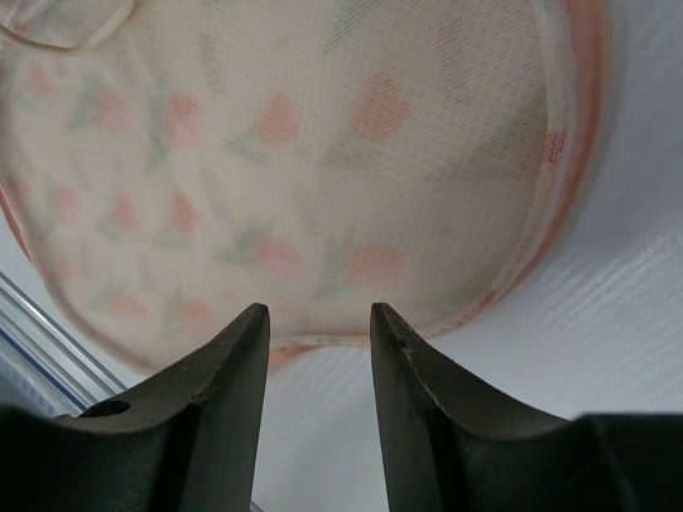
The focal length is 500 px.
Calculate the distance from the spot at pixel (630,146) to the bag at pixel (306,129). About 9.9 centimetres apart.
I'd like to know which is nearer the camera: the spot at pixel (216,439) or the spot at pixel (458,225). The nearer one is the spot at pixel (216,439).
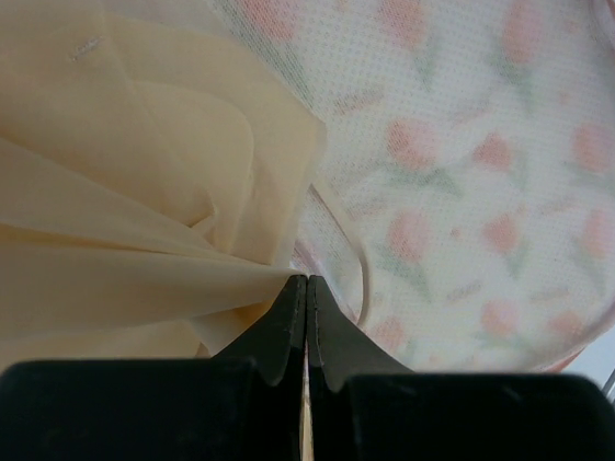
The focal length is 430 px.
Calculate the distance from the bag at pixel (474,134) to the thin bra strap at pixel (365,271). About 8.1 centimetres apart.
I'd like to know which is nearer the camera: the bag at pixel (474,134) or the spot at pixel (122,438). The nearer one is the spot at pixel (122,438).
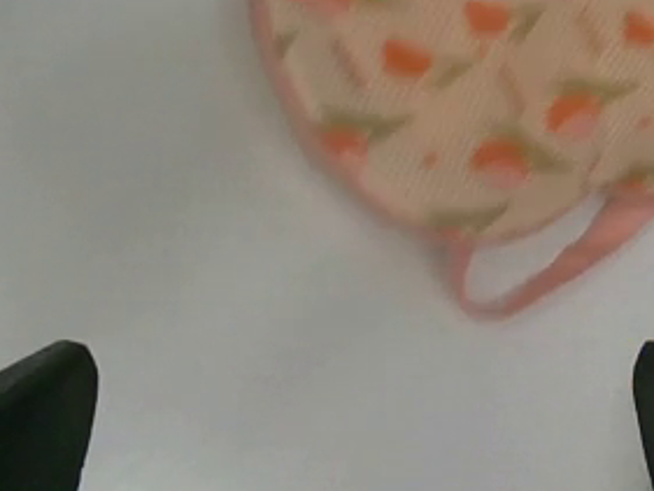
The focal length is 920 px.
Calculate the distance from the spot at pixel (266,271) to the laundry bag at pixel (550,40). About 16.6 centimetres apart.
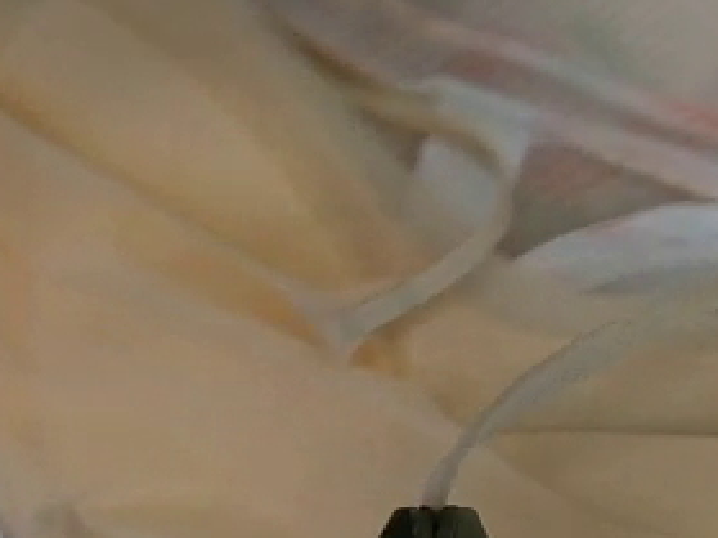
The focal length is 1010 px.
Calculate the distance from the spot at pixel (554,474) to the thin pale strip at pixel (675,317). About 4.3 centimetres apart.
